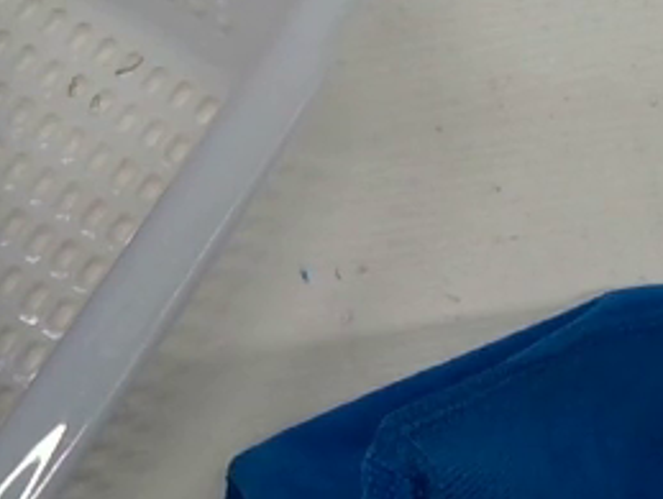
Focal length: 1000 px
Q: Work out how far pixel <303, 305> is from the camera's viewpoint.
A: Its depth is about 318 millimeters.
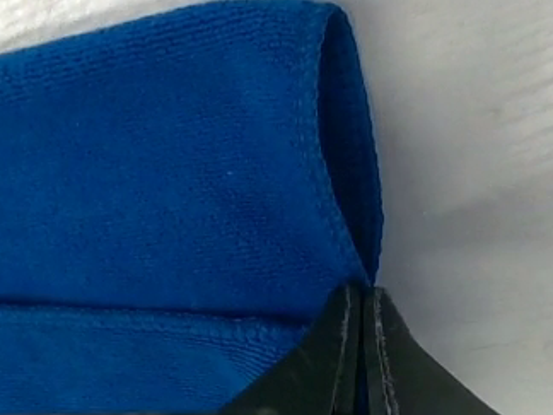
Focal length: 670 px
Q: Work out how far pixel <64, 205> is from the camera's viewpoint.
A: Its depth is about 177 millimeters.
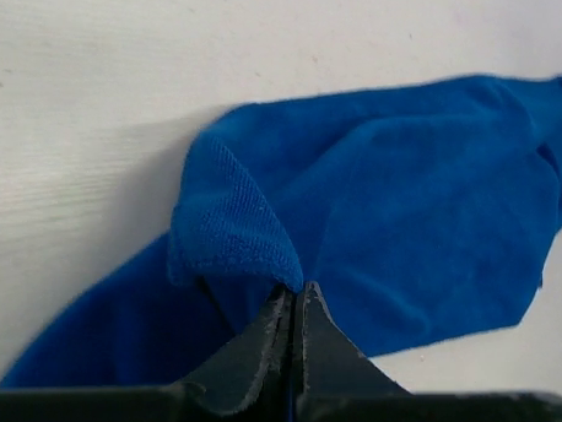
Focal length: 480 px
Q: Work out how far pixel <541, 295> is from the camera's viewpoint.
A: Its depth is about 402 millimeters.
